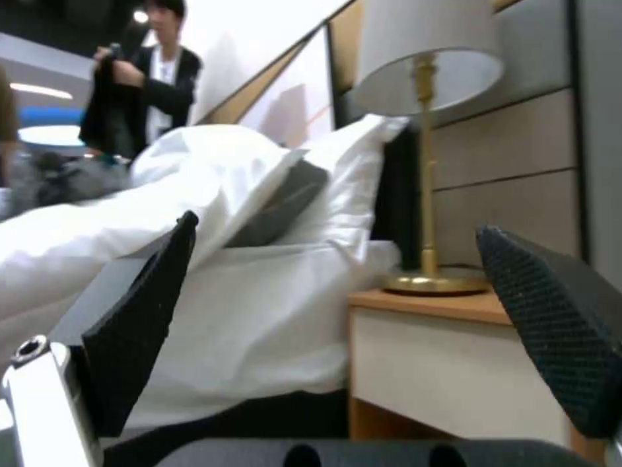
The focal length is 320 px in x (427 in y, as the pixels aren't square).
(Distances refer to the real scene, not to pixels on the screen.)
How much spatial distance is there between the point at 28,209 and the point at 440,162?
846 millimetres

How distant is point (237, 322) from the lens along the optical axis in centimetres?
54.3

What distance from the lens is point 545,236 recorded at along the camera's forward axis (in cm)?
69.3

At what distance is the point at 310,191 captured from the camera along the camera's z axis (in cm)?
80.7

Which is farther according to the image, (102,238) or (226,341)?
(226,341)

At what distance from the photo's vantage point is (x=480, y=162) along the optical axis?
787mm

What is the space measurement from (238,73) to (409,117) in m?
1.123

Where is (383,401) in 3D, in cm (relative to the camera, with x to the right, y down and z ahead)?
(14.4, 25.0, 63.2)

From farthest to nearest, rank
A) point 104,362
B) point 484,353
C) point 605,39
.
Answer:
point 605,39 > point 484,353 > point 104,362

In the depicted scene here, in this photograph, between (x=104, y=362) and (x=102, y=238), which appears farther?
(x=102, y=238)

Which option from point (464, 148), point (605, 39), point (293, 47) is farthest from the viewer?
point (293, 47)

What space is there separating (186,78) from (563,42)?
1571 mm

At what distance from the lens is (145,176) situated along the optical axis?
667 millimetres

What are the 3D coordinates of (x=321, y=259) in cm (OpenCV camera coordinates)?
(2.2, 4.2, 68.9)

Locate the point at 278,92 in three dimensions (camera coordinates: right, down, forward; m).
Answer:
(-0.131, -0.423, 1.293)

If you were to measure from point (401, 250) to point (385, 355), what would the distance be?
0.349 meters

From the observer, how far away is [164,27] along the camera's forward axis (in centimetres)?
154.2

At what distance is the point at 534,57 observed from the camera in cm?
69.5

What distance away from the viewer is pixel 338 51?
1.134 metres

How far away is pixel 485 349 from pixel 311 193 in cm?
46.9

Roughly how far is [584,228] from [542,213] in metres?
0.075

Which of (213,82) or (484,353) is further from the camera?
(213,82)

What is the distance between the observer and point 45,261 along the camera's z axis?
356 millimetres
